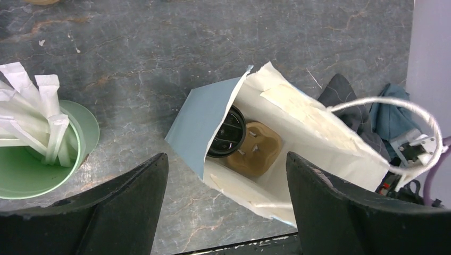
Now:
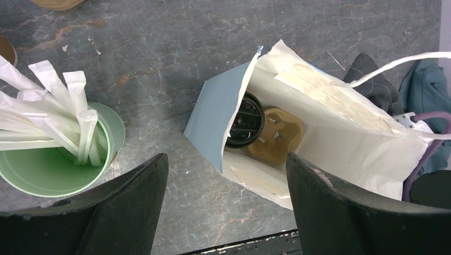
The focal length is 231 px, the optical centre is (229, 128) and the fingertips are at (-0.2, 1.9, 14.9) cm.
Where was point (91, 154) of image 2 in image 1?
[61, 154]
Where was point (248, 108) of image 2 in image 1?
[231, 120]
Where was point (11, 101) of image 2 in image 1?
out of view
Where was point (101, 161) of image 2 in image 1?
[71, 161]
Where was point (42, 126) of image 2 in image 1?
[7, 127]
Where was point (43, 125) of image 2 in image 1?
[9, 127]
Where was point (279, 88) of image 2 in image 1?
[263, 104]
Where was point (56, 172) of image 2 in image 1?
[20, 172]
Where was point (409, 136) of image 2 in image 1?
[375, 157]
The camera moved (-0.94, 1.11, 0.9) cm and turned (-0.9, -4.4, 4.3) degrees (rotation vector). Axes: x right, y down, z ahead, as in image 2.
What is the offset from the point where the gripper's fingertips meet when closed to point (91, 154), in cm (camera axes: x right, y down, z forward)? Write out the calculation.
Same point in image 1: (61, 154)
Lens distortion: small
With the camera's turn undone = (61, 154) rotated by (0.9, 4.4, -4.3) degrees = (89, 160)
Parallax in y = 160 − 154 = 6 px, too small to triangulate
Estimated depth ≈ 31.3 cm
Right of the camera = (x − centre x) × depth ÷ focal length = (91 − 229) × 31.3 ÷ 231 = -18.7 cm
Down from the camera = (y − centre y) × depth ÷ focal length = (154 − 128) × 31.3 ÷ 231 = 3.5 cm
Offset = (right, down, depth) − fingertips = (-18.7, 3.5, 31.3) − (-0.2, 1.9, 14.9) = (-18.5, 1.6, 16.4) cm
Between the fingers? no
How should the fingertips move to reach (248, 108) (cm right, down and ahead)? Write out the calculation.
Same point in image 1: (231, 120)
Lens distortion: small
With the camera's turn undone = (231, 120) rotated by (0.9, 4.4, -4.3) degrees = (248, 116)
Parallax in y = 116 − 108 = 8 px, too small to triangulate
Estimated depth ≈ 35.9 cm
Right of the camera = (x − centre x) × depth ÷ focal length = (248 − 229) × 35.9 ÷ 231 = 3.0 cm
Down from the camera = (y − centre y) × depth ÷ focal length = (108 − 128) × 35.9 ÷ 231 = -3.1 cm
Offset = (right, down, depth) − fingertips = (3.0, -3.1, 35.9) − (-0.2, 1.9, 14.9) = (3.2, -5.0, 21.0) cm
Between the fingers? no
